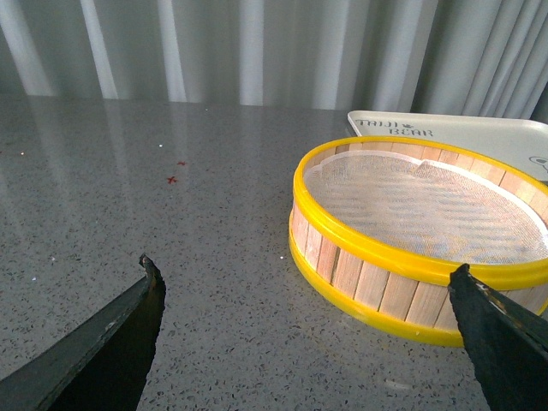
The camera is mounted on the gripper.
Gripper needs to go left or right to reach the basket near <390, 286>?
right

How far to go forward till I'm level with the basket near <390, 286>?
0.086 m

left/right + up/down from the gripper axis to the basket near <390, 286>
0.065 m right / 0.080 m down

